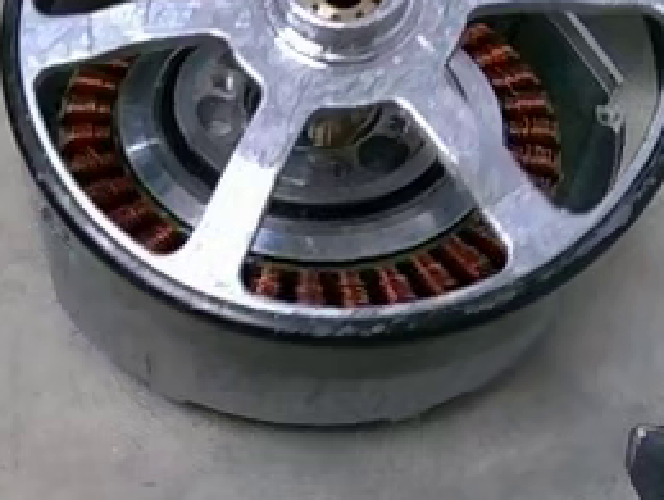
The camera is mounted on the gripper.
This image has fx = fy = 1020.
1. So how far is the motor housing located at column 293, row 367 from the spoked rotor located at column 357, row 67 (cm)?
3.8
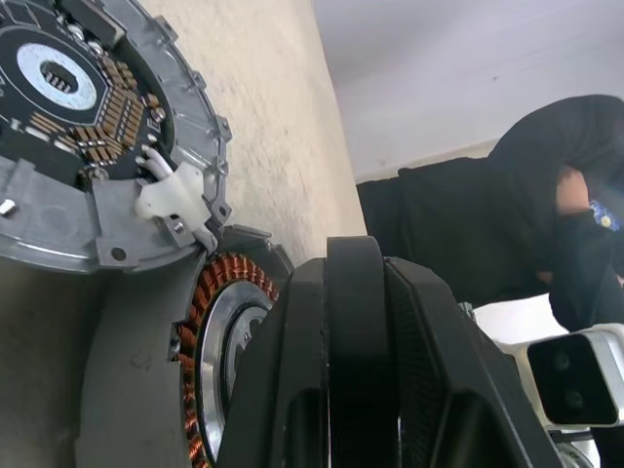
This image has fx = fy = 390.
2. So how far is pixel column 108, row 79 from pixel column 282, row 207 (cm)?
13.9
